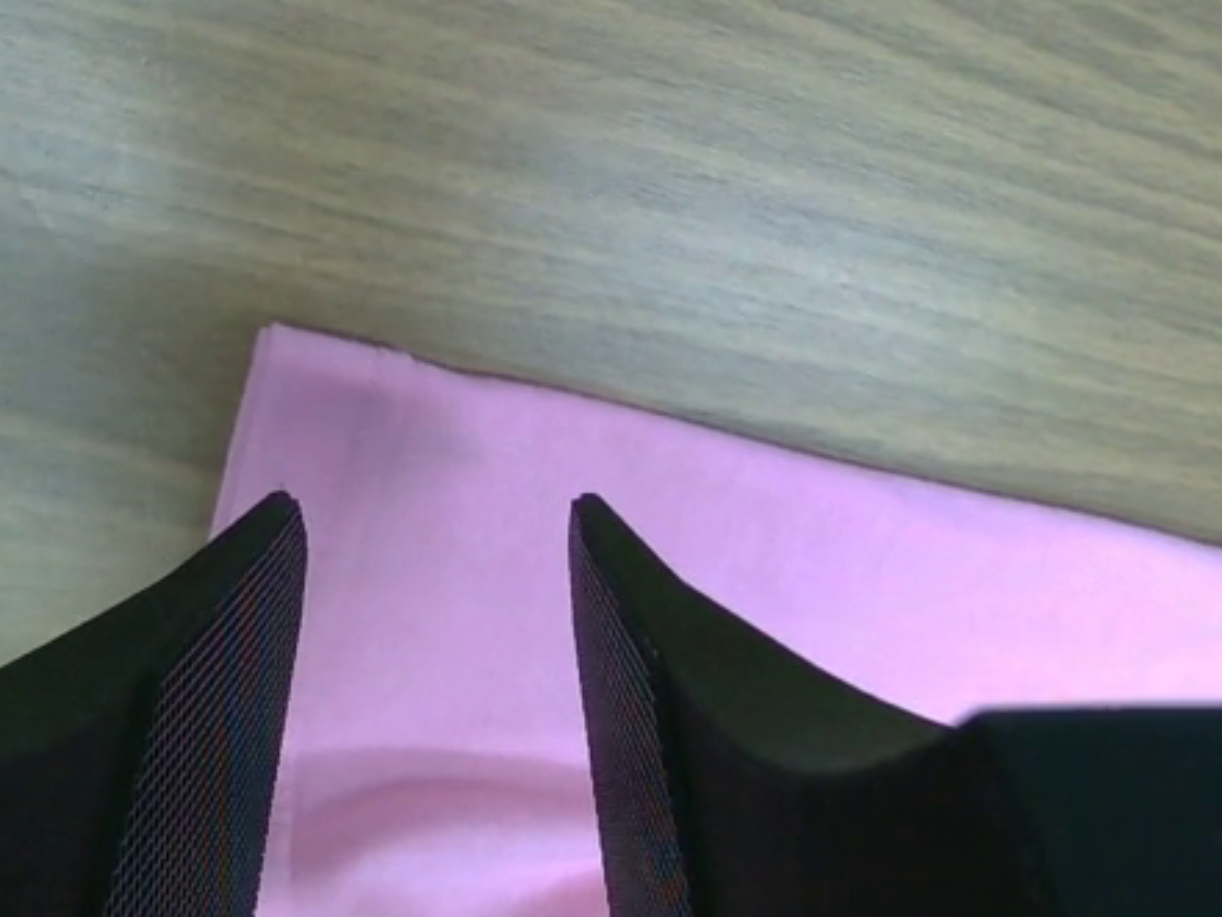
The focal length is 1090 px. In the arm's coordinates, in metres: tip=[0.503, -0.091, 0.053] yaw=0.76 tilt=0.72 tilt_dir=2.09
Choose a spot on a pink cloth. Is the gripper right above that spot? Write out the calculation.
Pink cloth: at (433, 885)
Where the gripper would land: (398, 441)
Error right in the picture: about 0.006 m
Error up in the picture: about -0.088 m
Picture right, in the arm's axes = (cos(yaw), sin(yaw)) = (cos(0.76), sin(0.76)) = (0.725, 0.689)
Picture up, in the arm's axes = (-sin(yaw), cos(yaw)) = (-0.689, 0.725)
Move = error right * picture right + error up * picture up = 0.006 * (0.725, 0.689) + (-0.088) * (-0.689, 0.725) = (0.065, -0.060) m
Target = tip + move = (0.503, -0.091) + (0.065, -0.060) = (0.568, -0.151) m
Length of the move = sqrt(0.065^2 + (-0.060)^2) = 0.088 m
Lined up (within 0.02 m)? 0.088 >= 0.02, so no
